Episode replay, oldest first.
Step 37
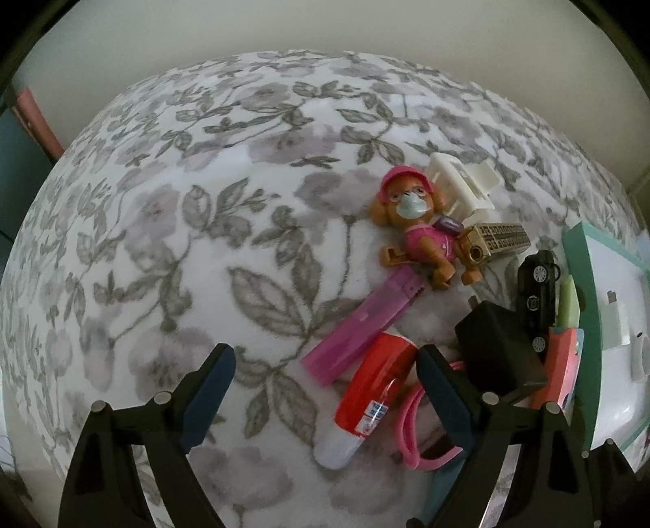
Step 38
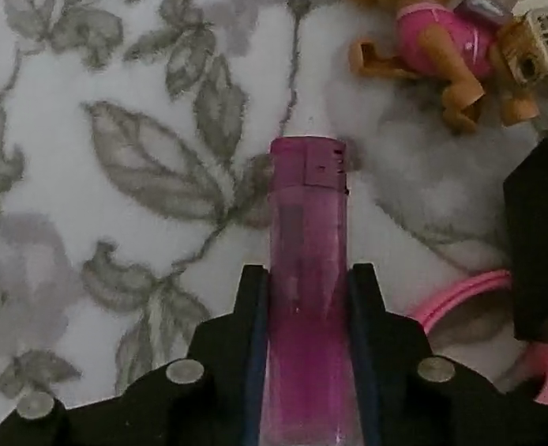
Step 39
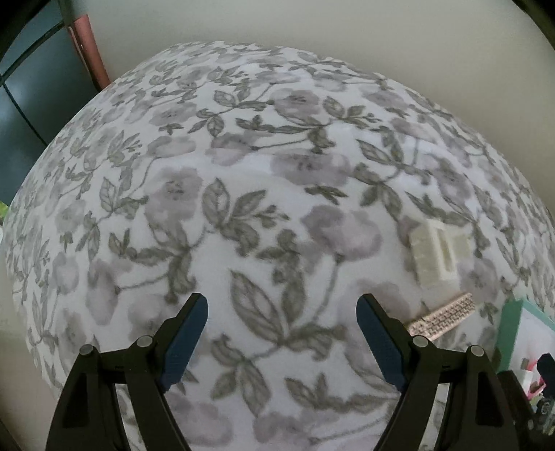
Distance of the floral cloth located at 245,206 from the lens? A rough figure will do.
7 inches.

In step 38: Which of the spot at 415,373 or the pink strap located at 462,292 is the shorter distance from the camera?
The spot at 415,373.

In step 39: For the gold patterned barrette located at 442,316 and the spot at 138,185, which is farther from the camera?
The spot at 138,185.

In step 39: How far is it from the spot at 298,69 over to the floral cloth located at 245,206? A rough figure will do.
11 inches.

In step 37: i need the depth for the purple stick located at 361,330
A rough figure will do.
5 inches.

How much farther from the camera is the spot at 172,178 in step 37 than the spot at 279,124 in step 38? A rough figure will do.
1 inch.

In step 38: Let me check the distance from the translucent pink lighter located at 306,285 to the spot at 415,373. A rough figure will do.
2 inches.

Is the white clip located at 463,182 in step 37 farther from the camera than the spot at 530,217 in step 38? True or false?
True.

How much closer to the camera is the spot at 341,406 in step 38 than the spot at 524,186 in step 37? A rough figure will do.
2 inches.

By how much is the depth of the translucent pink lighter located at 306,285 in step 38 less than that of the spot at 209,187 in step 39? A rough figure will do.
3 inches.

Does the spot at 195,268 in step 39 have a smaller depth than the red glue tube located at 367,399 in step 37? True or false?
False.

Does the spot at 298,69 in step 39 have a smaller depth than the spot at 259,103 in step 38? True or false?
False.

